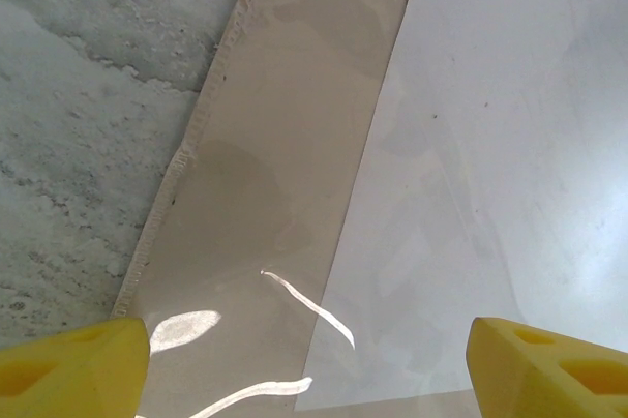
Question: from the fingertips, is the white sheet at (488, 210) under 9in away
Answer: Yep

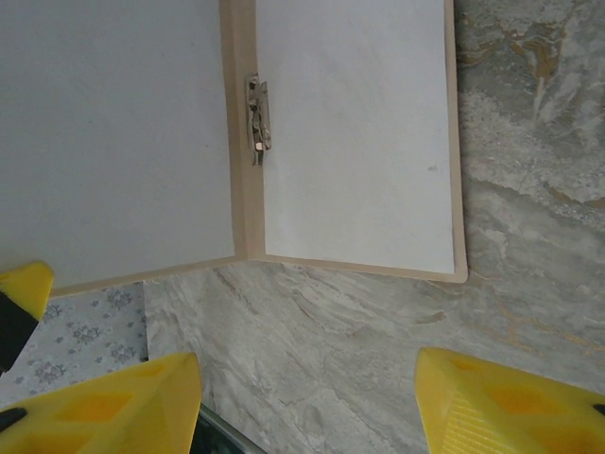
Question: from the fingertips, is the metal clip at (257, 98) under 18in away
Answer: Yep

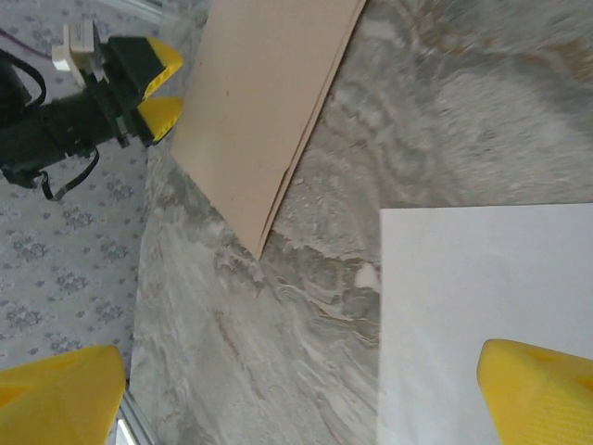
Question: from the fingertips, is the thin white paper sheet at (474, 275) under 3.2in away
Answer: Nope

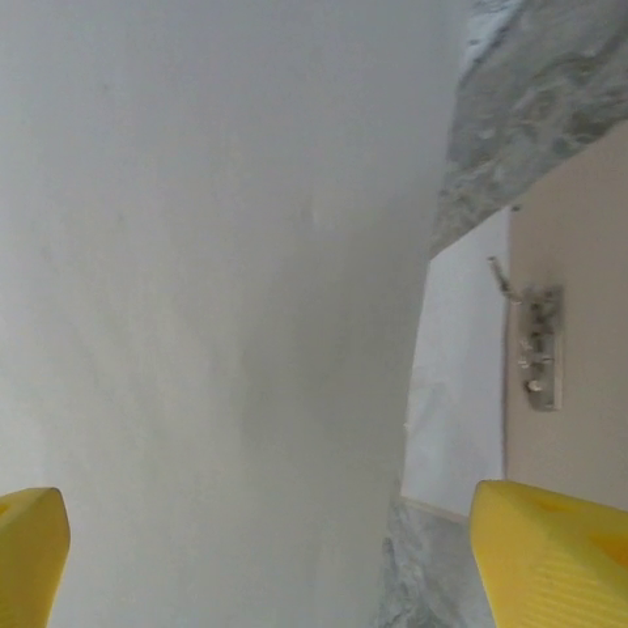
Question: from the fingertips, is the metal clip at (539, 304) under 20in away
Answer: Yep

